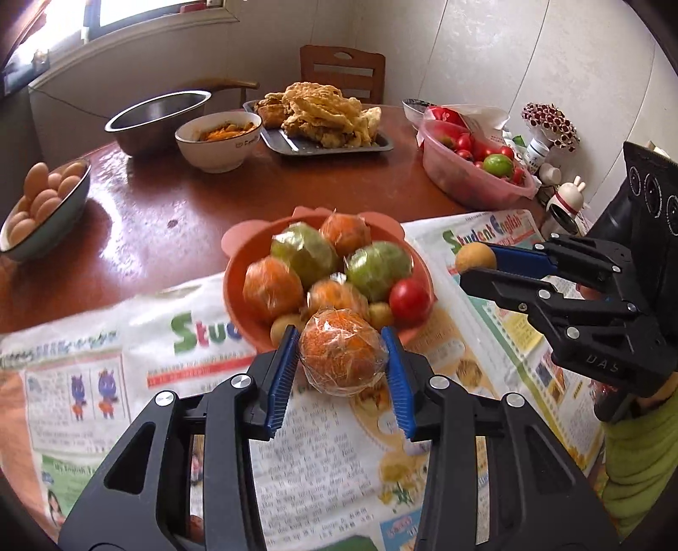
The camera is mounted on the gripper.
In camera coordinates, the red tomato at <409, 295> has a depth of 17.1 cm.
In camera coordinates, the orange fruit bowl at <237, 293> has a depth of 17.0 cm.
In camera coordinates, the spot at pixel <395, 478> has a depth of 12.6 cm.
